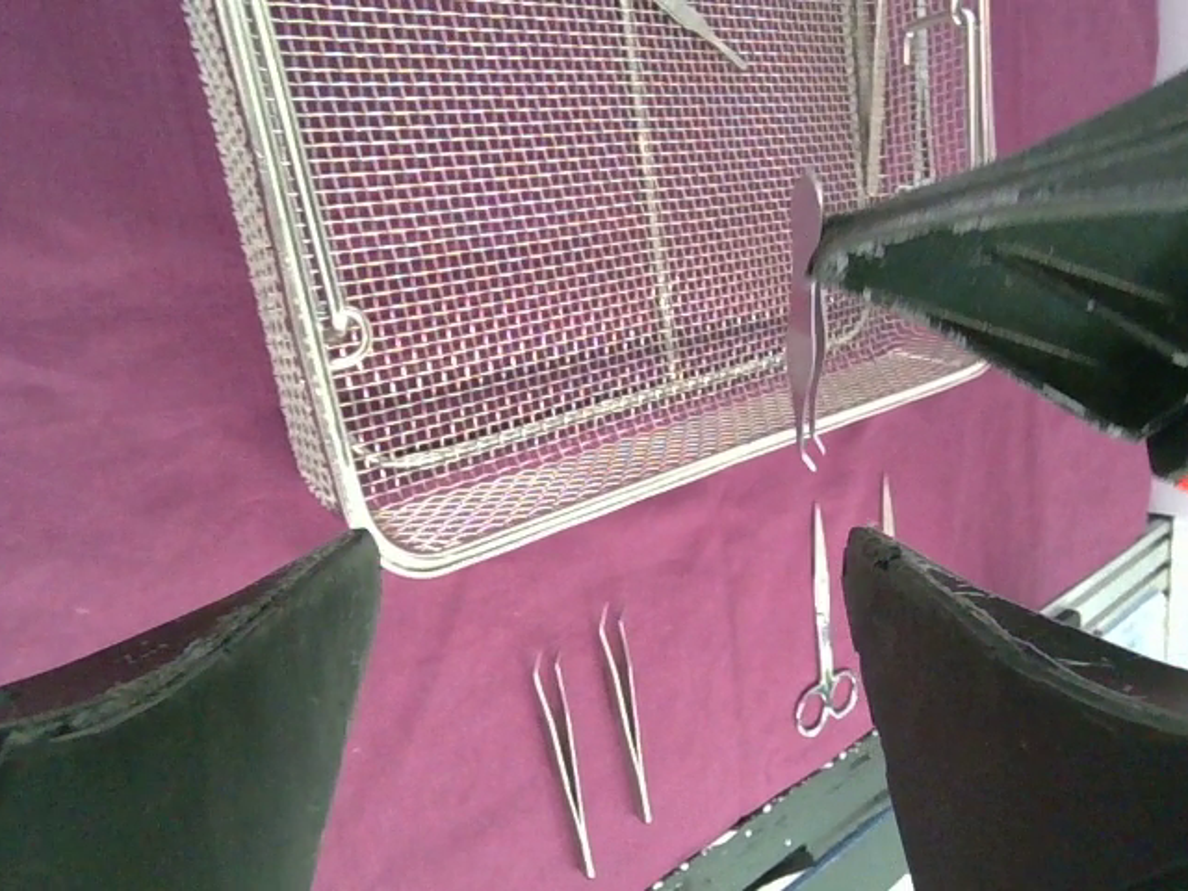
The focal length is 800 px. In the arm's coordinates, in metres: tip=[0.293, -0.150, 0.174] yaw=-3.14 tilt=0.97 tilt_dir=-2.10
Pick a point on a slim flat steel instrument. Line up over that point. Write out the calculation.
Slim flat steel instrument: pixel (806, 316)
Spot straight below the gripper: (337, 467)
Error right in the image ≈ 0.068 m
Error up in the image ≈ 0.045 m
Image right, in the arm's axes = (cos(yaw), sin(yaw)) = (cos(-3.14), sin(-3.14)) = (-1.000, -0.002)
Image up, in the arm's axes = (-sin(yaw), cos(yaw)) = (0.002, -1.000)
Move = error right * image right + error up * image up = 0.068 * (-1.000, -0.002) + 0.045 * (0.002, -1.000) = (-0.068, -0.045) m
New position = tip + move = (0.293, -0.150) + (-0.068, -0.045) = (0.225, -0.195) m
Distance to move = sqrt((-0.068)^2 + (-0.045)^2) = 0.082 m
Lined up before moving (within 0.02 m)? 0.082 >= 0.02, so no
